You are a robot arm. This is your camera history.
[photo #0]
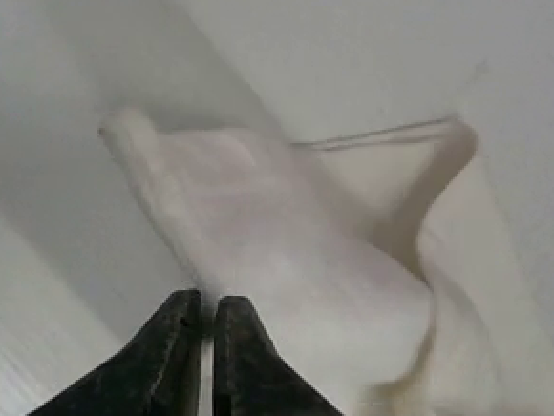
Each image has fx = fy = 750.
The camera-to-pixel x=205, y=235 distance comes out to 30 cm.
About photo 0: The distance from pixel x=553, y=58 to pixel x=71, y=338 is 27 cm.
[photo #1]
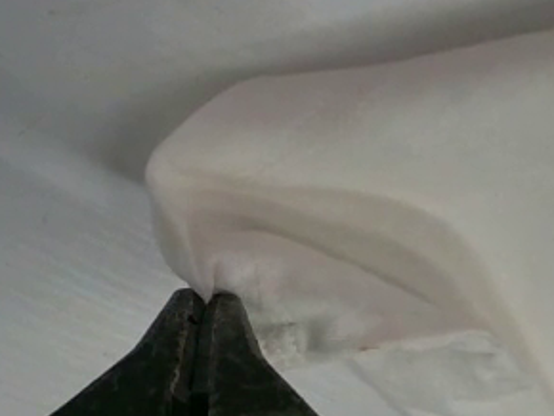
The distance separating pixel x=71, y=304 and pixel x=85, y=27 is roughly 7 cm.
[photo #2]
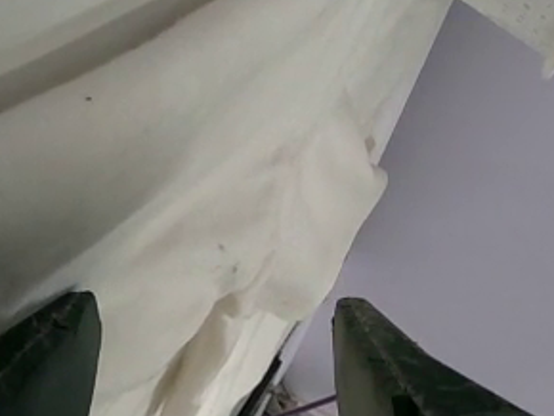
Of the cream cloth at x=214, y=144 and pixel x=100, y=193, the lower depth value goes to pixel x=100, y=193.
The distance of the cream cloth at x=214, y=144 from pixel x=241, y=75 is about 2 cm.
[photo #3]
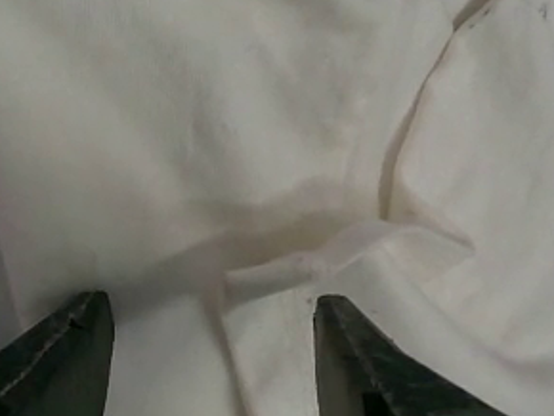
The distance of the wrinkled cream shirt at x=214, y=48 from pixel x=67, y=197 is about 4 cm.
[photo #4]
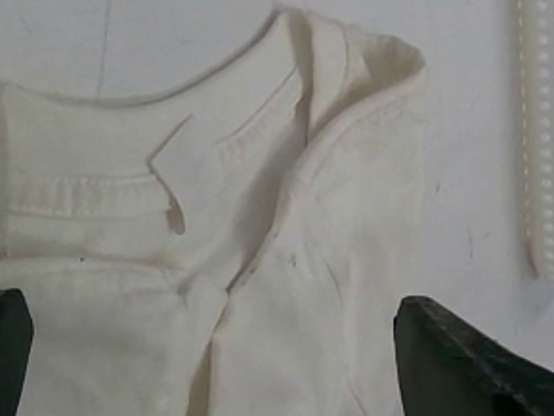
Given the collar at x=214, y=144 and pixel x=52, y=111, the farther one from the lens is the collar at x=214, y=144.
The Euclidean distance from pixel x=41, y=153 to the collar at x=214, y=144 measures 7 cm.
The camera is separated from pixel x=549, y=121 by 52 cm.
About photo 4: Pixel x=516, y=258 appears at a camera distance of 55 cm.
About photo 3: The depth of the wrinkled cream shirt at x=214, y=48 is 14 cm.
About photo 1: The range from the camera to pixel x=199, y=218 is 17 cm.
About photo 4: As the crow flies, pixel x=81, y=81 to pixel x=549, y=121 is 40 cm.
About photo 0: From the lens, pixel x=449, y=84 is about 36 cm away.
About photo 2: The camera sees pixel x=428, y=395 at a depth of 9 cm.
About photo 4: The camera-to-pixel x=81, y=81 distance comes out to 19 cm.
